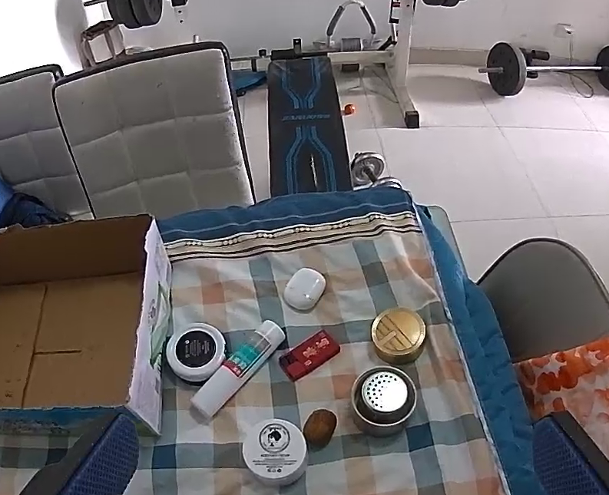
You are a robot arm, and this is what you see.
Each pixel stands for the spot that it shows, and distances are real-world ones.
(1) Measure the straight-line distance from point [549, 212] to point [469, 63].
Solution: Roughly 114.8 centimetres in a straight line.
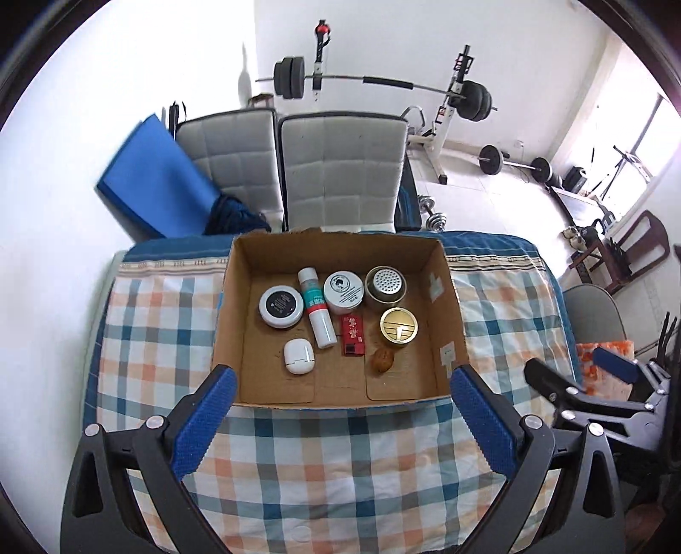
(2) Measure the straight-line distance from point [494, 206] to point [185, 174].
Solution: Roughly 205.2 centimetres in a straight line.
